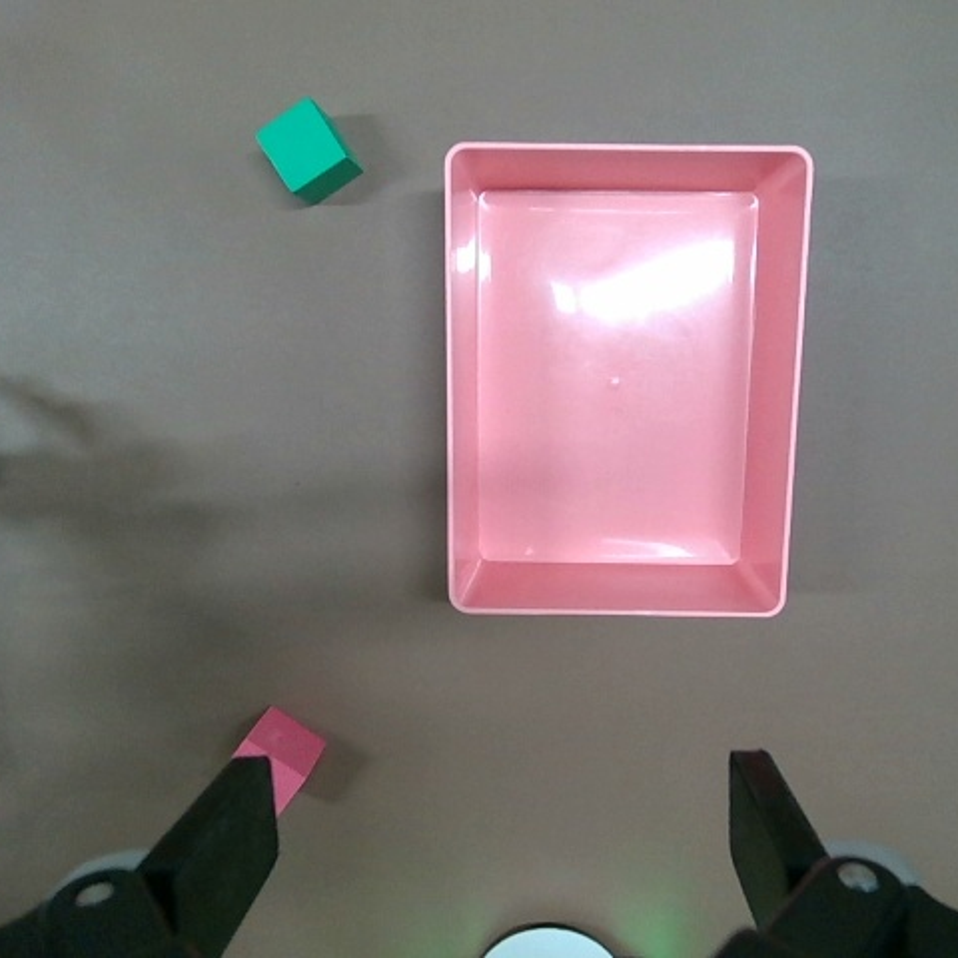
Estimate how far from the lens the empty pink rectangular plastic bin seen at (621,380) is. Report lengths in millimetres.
roughly 622 millimetres
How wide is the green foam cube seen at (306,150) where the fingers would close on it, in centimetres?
roughly 5.2 centimetres
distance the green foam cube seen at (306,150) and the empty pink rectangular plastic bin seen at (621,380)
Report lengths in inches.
roughly 11.4 inches
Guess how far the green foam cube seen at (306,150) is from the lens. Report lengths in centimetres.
roughly 55.1 centimetres
